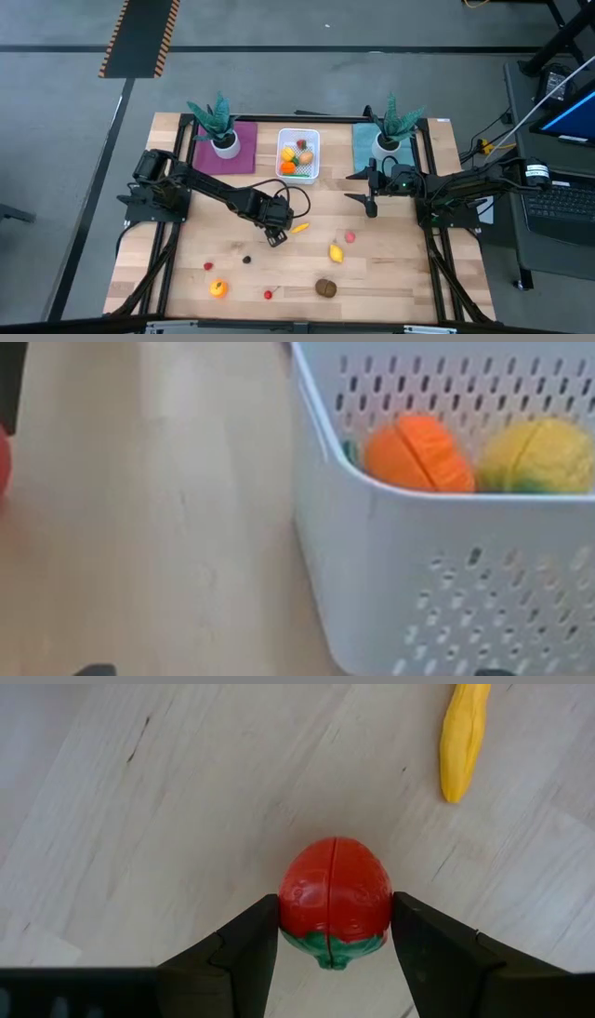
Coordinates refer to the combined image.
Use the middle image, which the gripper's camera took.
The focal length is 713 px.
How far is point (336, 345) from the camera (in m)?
0.31
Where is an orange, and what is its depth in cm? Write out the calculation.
Pixel: (411, 452)
Edge pixels: (362, 452), (459, 452)
Apparent size = 459 − 362 = 97 px
True size ≈ 4.1 cm
Distance = focal length × true size / apparent size = 713 × 4.1 / 97 = 30.1 cm
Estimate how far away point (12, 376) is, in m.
0.33
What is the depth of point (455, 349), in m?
0.32
